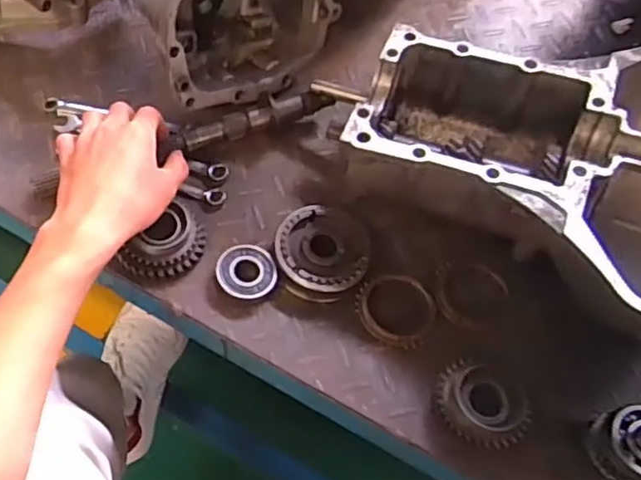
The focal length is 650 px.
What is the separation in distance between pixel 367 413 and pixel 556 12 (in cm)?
46.0

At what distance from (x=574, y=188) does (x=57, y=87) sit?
444 mm

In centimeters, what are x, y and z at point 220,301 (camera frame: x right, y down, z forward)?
(-8.4, 5.1, 52.7)

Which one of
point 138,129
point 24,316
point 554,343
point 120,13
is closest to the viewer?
point 24,316

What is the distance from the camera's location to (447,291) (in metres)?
0.566

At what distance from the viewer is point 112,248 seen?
1.457 feet

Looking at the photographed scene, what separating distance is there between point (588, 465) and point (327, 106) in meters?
0.356

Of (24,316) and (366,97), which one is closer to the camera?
(24,316)

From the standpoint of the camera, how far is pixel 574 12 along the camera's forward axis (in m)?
0.723

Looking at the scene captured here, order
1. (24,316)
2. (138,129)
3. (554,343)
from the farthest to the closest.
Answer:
1. (554,343)
2. (138,129)
3. (24,316)

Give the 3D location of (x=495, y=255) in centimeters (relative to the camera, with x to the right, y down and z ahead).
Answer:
(13.8, 1.4, 57.9)

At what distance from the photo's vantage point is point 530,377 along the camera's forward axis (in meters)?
0.534

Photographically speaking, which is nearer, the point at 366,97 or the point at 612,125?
the point at 612,125

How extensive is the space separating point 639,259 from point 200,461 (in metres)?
0.722

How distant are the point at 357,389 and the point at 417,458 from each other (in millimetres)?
71

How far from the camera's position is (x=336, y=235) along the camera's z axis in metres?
0.552

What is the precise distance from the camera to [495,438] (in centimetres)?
50.0

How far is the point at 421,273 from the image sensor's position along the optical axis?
0.577 metres

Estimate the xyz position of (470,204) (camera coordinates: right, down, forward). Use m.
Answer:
(0.110, -0.026, 0.539)

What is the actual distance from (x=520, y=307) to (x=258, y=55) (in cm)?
33.0

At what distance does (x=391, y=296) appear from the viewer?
0.554 metres

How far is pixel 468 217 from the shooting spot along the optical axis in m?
0.560
